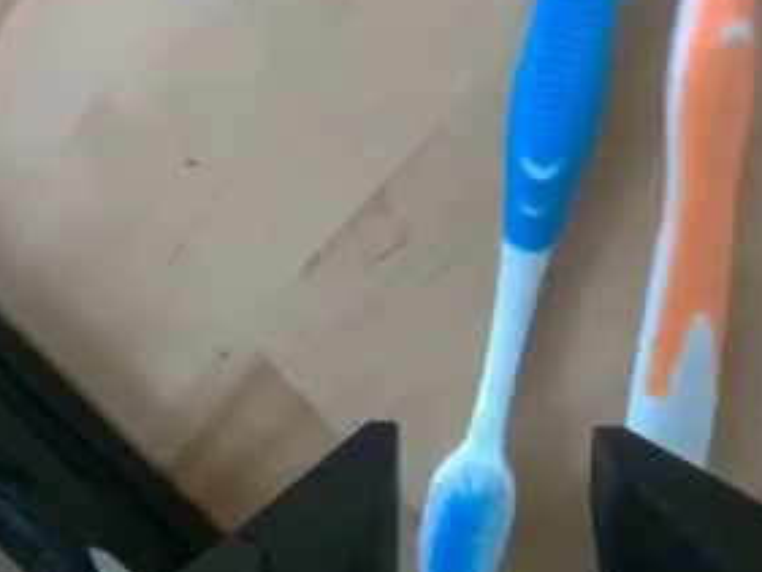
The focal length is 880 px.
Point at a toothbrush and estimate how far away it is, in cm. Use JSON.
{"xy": [711, 66], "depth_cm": 11.1}
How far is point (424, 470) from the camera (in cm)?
14.6
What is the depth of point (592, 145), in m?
0.118
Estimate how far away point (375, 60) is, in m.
0.127
